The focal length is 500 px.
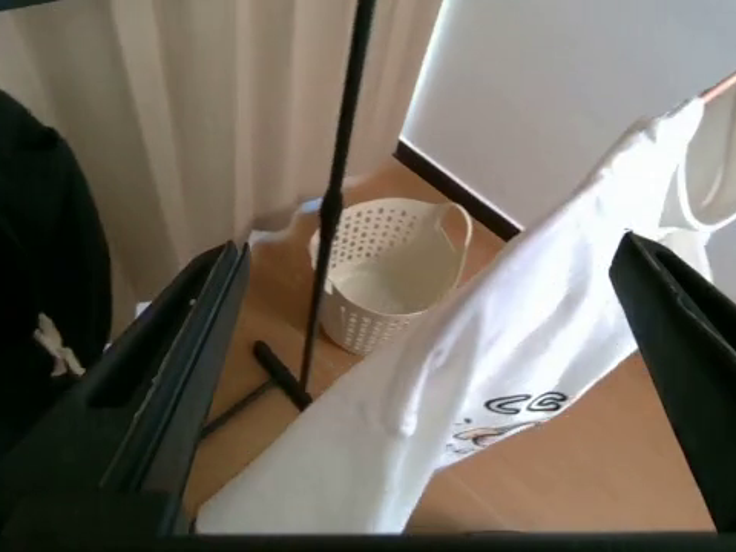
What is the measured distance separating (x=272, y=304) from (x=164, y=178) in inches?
24.09

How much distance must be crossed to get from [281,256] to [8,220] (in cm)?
130.3

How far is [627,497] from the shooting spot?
1366 mm

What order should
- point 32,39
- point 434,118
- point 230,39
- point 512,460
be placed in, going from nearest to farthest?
point 32,39, point 230,39, point 512,460, point 434,118

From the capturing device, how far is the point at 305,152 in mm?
1418

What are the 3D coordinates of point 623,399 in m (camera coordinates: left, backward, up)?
(-0.817, -1.549, -0.396)

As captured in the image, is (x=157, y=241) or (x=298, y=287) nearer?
(x=157, y=241)

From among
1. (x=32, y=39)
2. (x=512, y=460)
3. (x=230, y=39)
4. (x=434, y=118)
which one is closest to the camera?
(x=32, y=39)

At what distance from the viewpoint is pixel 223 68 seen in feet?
3.286

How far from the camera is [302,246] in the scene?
1758 millimetres

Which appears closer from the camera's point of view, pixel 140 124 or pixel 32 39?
pixel 32 39

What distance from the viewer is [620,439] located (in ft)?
4.820

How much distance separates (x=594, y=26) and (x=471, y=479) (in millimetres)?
1314

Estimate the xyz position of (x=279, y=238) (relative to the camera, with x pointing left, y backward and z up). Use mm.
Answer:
(298, -1712, 128)

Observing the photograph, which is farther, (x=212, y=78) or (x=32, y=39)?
(x=212, y=78)

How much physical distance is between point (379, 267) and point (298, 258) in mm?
309

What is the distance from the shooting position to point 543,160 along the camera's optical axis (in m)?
1.730

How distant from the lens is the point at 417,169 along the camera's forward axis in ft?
6.691

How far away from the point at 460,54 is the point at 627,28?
578mm

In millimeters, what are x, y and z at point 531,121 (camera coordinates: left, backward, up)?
(-560, -1681, 530)

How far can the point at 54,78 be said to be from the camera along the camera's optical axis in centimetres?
78.7

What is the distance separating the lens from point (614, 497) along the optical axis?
4.469 feet

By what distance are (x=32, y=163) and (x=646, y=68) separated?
1.456m
